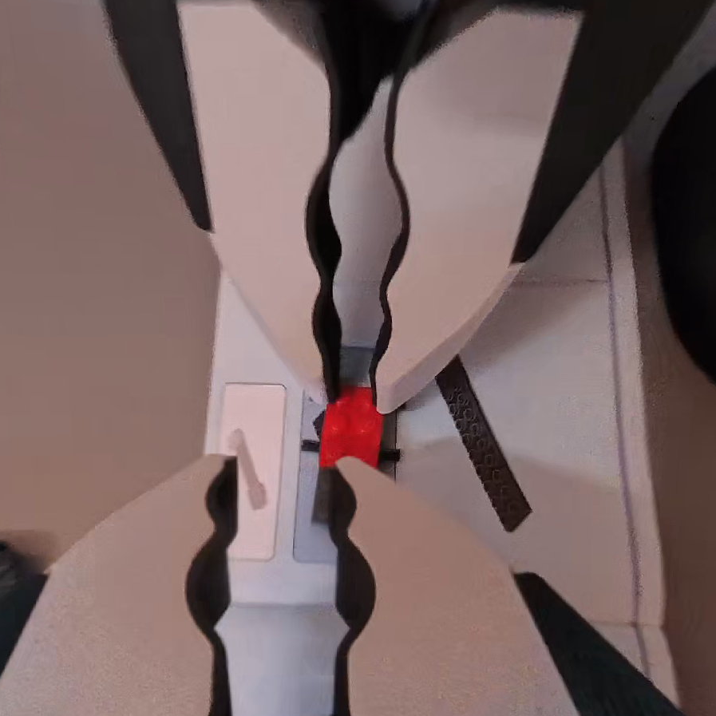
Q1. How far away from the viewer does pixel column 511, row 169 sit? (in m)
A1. Close to 0.130 meters.

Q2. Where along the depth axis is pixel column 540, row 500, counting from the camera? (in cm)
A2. I'd say 18.2 centimeters.

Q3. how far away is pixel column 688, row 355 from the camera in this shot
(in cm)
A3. Roughly 20.5 centimeters from the viewpoint.

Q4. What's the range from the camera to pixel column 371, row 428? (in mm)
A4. Around 180 millimeters.

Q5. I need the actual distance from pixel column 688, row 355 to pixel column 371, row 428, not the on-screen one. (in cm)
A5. Roughly 9.7 centimeters in a straight line.

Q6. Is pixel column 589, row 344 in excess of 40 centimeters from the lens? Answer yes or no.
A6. no

